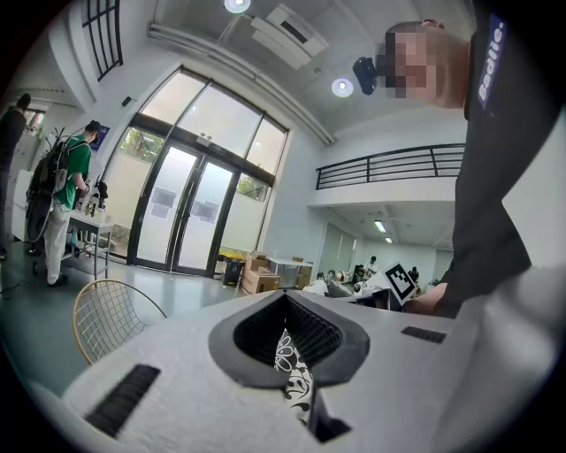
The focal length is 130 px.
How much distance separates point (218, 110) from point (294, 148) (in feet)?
7.088

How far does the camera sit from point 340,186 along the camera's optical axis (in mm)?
3101

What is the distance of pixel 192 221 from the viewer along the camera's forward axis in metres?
2.292

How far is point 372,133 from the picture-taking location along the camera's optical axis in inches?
111.52

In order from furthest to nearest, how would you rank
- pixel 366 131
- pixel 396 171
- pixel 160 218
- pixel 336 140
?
pixel 336 140 → pixel 366 131 → pixel 396 171 → pixel 160 218

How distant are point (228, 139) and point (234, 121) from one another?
56.1 cm

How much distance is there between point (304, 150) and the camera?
142.42 inches

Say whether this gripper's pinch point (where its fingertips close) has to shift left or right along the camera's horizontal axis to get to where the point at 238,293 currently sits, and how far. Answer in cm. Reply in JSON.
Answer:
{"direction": "left", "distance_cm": 81.4}

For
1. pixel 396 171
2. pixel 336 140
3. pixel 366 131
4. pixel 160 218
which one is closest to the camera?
pixel 160 218

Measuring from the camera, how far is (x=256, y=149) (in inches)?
120.72

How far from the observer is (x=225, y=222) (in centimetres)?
266.3

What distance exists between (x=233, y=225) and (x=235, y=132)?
7.272ft

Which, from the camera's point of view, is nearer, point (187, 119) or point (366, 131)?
point (187, 119)

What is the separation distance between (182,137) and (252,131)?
169.6cm

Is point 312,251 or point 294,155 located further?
point 312,251

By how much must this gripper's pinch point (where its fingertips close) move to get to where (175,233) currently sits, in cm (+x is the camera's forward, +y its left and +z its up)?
(198.0, 198.9, -9.9)

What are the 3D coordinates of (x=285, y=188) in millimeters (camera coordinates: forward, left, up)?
(3281, -70, 930)

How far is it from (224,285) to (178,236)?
1.281 metres

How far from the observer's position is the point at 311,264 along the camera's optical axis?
10.020ft

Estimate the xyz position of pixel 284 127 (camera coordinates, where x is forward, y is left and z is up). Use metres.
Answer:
(3.519, -0.058, 2.942)

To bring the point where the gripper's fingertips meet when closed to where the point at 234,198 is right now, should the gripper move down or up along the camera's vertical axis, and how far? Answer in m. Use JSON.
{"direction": "up", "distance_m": 0.633}

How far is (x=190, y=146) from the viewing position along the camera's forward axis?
83.02 inches

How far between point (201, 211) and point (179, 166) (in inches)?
38.98

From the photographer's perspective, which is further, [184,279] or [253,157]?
[253,157]

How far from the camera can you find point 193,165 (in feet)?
7.257

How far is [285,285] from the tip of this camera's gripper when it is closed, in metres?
3.324

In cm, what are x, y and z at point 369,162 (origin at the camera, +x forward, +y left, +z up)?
(273.1, -210.3, 152.0)
